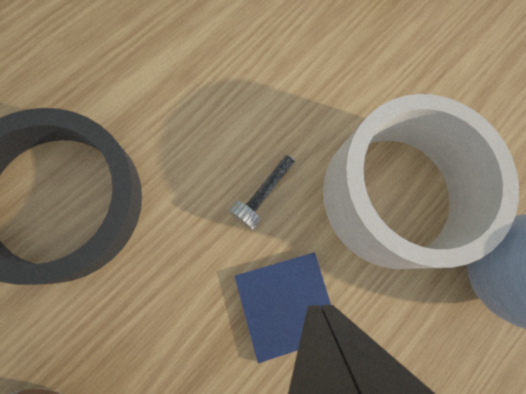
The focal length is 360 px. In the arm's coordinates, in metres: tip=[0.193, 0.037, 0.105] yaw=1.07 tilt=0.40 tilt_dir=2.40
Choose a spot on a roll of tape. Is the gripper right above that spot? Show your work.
Roll of tape: pixel (121, 208)
Spot straight below the gripper: (285, 297)
Offset right in the picture ≈ -0.090 m
Offset up in the picture ≈ 0.051 m
Picture right, in the arm's axes = (cos(yaw), sin(yaw)) = (cos(1.07), sin(1.07)) = (0.480, 0.877)
Picture up, in the arm's axes = (-sin(yaw), cos(yaw)) = (-0.877, 0.480)
Move = offset right * picture right + offset up * picture up = -0.090 * (0.480, 0.877) + 0.051 * (-0.877, 0.480) = (-0.088, -0.054) m
Goal = tip + move = (0.193, 0.037) + (-0.088, -0.054) = (0.105, -0.017) m
Length of the move = sqrt((-0.088)^2 + (-0.054)^2) = 0.103 m
Lined up (within 0.02 m)? 0.103 >= 0.02, so no
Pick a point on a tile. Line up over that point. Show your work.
Tile: pixel (280, 303)
Spot straight below the gripper: (285, 297)
Offset right in the picture ≈ -0.003 m
Offset up in the picture ≈ -0.003 m
Picture right, in the arm's axes = (cos(yaw), sin(yaw)) = (cos(1.07), sin(1.07)) = (0.480, 0.877)
Picture up, in the arm's axes = (-sin(yaw), cos(yaw)) = (-0.877, 0.480)
Move = offset right * picture right + offset up * picture up = -0.003 * (0.480, 0.877) + (-0.003) * (-0.877, 0.480) = (0.001, -0.004) m
Goal = tip + move = (0.193, 0.037) + (0.001, -0.004) = (0.194, 0.033) m
Length of the move = sqrt(0.001^2 + (-0.004)^2) = 0.004 m
Lined up before moving (within 0.02 m)? 0.004 < 0.02, so yes
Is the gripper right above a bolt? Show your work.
Bolt: pixel (248, 209)
Spot straight below the gripper: (285, 297)
Offset right in the picture ≈ -0.021 m
Offset up in the picture ≈ 0.050 m
Picture right, in the arm's axes = (cos(yaw), sin(yaw)) = (cos(1.07), sin(1.07)) = (0.480, 0.877)
Picture up, in the arm's axes = (-sin(yaw), cos(yaw)) = (-0.877, 0.480)
Move = offset right * picture right + offset up * picture up = -0.021 * (0.480, 0.877) + 0.050 * (-0.877, 0.480) = (-0.054, 0.006) m
Goal = tip + move = (0.193, 0.037) + (-0.054, 0.006) = (0.139, 0.043) m
Length of the move = sqrt((-0.054)^2 + 0.006^2) = 0.054 m
Lined up (within 0.02 m)? 0.054 >= 0.02, so no
